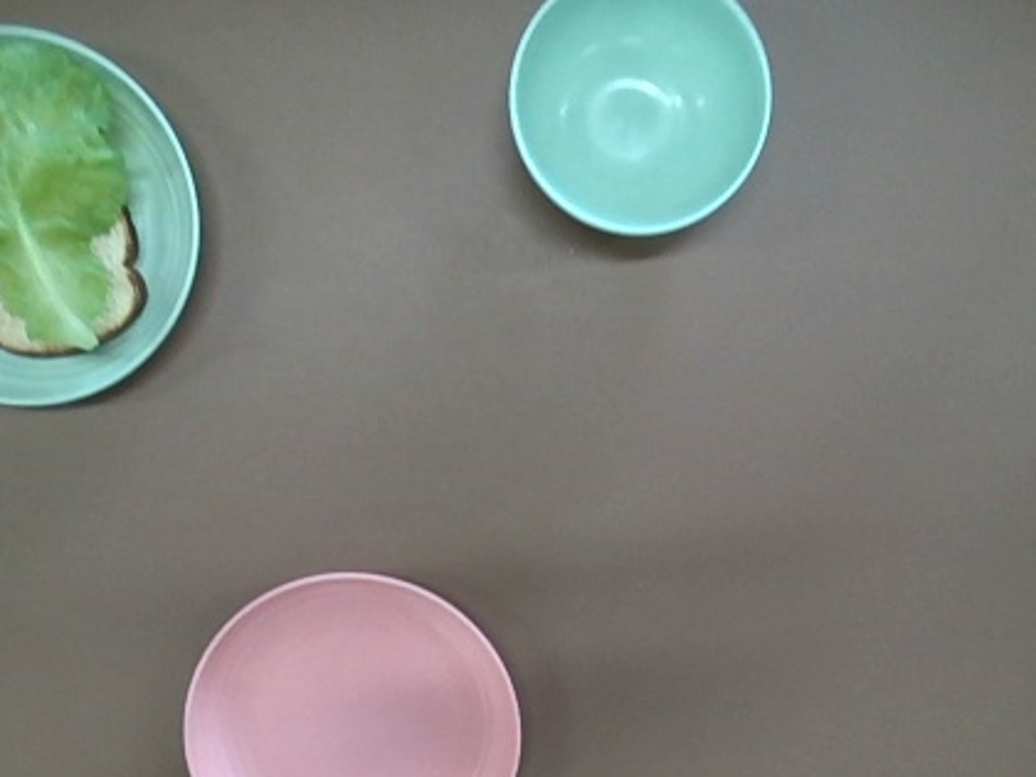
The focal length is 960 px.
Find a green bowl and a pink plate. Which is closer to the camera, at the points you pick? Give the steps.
Green bowl: at (640, 70), depth ≈ 52.4 cm
Pink plate: at (349, 721), depth ≈ 58.9 cm
Comparison: 52.4 < 58.9
Closer: green bowl
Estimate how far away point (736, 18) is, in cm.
49.9
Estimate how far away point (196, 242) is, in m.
0.522
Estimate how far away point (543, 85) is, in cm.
51.4
